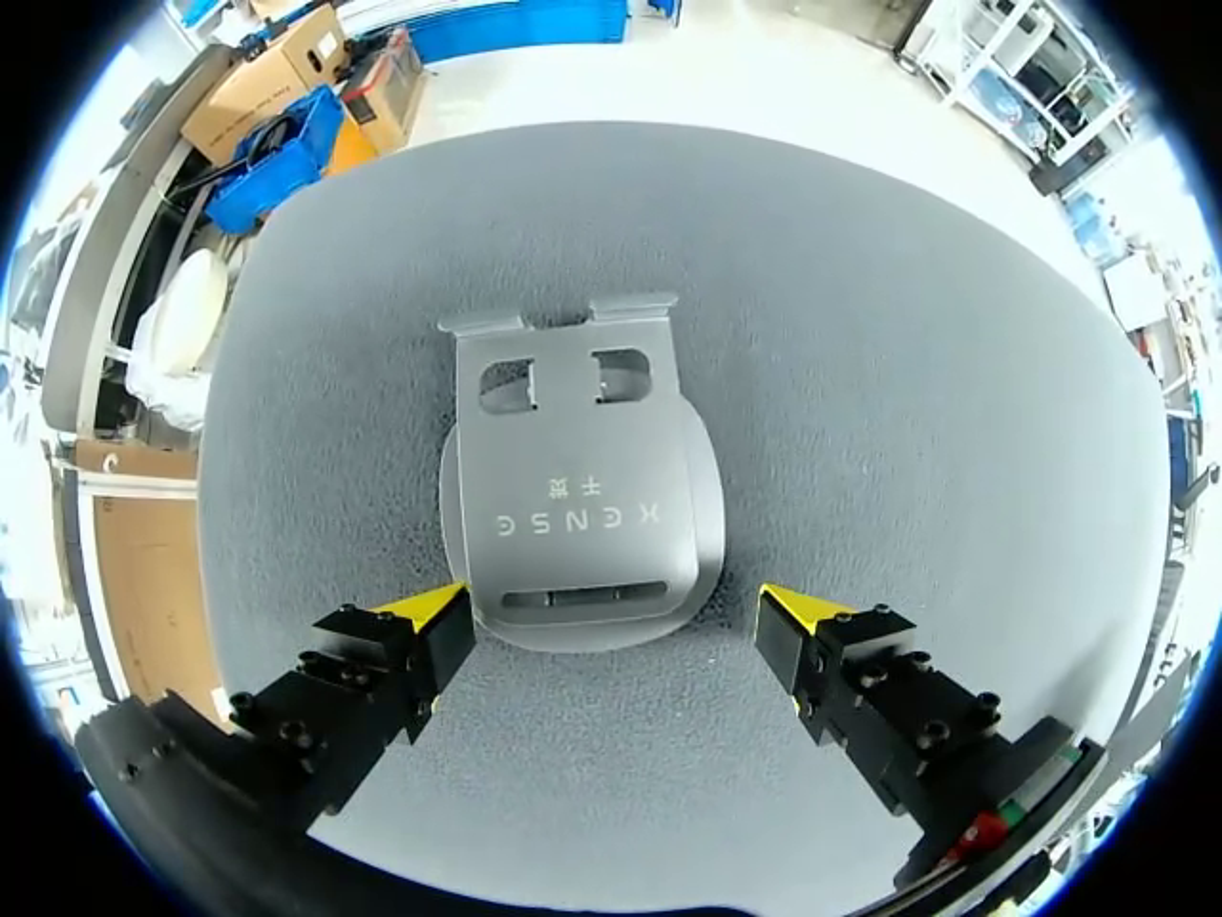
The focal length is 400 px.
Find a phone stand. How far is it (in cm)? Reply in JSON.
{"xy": [579, 495], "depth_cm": 9.8}
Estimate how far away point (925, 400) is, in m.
0.120
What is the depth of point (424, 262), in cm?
12.1
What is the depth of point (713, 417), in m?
0.118
